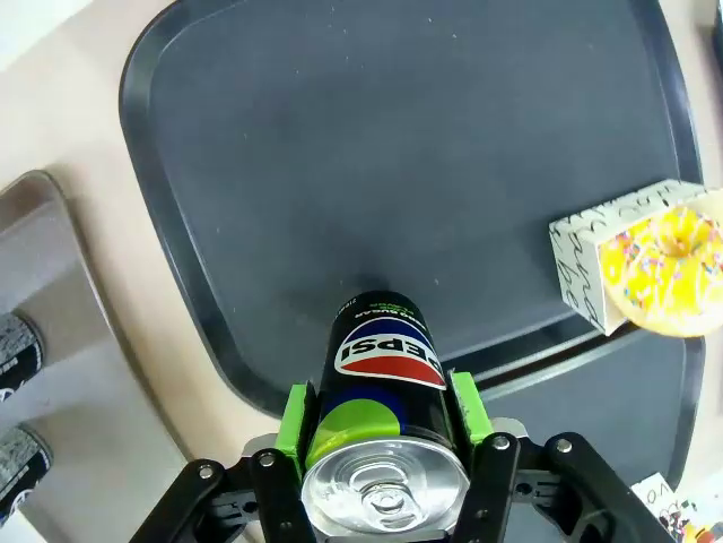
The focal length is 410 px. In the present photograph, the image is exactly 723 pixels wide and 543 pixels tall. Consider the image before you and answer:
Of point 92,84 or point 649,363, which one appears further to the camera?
point 649,363

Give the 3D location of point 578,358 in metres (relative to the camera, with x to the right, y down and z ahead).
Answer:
(0.145, 0.045, 0.255)

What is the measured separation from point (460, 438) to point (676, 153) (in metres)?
0.25

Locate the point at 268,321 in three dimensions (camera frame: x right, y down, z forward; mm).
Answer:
(-60, 17, 237)

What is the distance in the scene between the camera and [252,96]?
195 mm

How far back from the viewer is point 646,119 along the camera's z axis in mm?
204

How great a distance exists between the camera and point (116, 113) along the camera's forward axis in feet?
0.63

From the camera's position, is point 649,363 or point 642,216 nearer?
point 642,216

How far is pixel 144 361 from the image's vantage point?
0.24 metres

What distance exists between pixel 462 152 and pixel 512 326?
0.363 feet

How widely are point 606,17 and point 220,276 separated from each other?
0.29m

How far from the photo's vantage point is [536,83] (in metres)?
0.20

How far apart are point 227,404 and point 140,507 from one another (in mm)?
161

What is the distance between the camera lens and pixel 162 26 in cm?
17.5

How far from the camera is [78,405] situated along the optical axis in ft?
0.82

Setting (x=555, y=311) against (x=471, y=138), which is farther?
(x=555, y=311)

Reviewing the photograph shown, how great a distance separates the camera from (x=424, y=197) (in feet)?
0.71
